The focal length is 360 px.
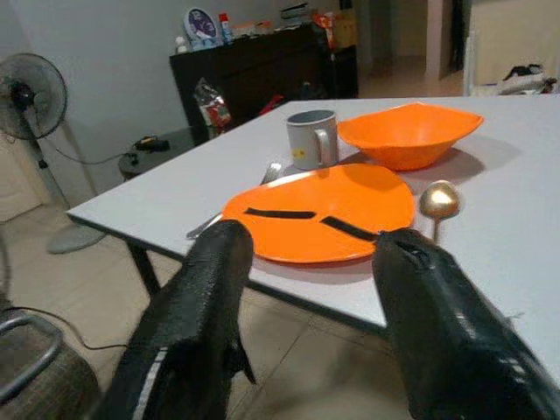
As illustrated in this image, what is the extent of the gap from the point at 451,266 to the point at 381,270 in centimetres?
2.4

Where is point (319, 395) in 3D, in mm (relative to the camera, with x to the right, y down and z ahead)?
(94, 481, 921)

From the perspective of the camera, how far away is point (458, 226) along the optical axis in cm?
36.5

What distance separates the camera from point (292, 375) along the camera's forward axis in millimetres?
991

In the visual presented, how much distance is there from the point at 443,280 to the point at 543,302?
26.9 cm

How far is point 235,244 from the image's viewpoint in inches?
3.33

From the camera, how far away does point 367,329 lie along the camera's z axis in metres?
0.286

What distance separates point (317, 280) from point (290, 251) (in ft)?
0.153

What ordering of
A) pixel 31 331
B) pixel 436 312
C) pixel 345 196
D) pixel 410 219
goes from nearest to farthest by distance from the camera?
pixel 436 312
pixel 410 219
pixel 345 196
pixel 31 331

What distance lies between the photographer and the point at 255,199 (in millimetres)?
477

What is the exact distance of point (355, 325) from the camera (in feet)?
0.964

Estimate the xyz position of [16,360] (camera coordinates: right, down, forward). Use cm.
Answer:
(-50.2, 28.2, 66.9)

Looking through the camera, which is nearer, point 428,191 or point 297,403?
point 428,191

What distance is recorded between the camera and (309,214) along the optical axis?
0.434m

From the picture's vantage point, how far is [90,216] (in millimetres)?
559

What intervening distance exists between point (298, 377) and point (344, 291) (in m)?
0.771

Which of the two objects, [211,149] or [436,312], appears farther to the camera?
[211,149]

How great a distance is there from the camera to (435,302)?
2.61 inches

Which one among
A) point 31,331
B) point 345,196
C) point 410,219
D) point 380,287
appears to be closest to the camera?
point 380,287

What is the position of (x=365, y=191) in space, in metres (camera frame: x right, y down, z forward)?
(0.105, -0.024, 0.459)

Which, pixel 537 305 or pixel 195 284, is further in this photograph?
pixel 537 305

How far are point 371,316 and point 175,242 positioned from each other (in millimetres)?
255

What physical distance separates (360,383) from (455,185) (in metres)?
0.686
